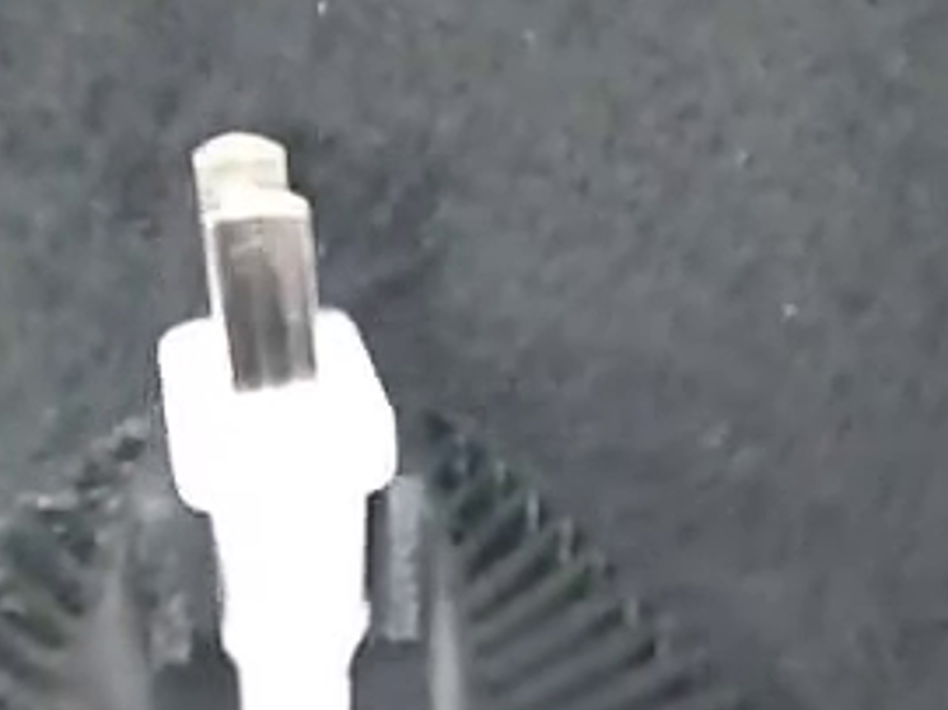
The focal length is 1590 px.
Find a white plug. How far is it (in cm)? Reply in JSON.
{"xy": [278, 407], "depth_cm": 11.0}
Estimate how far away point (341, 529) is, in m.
0.113
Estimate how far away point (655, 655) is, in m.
0.098
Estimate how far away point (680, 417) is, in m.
0.124
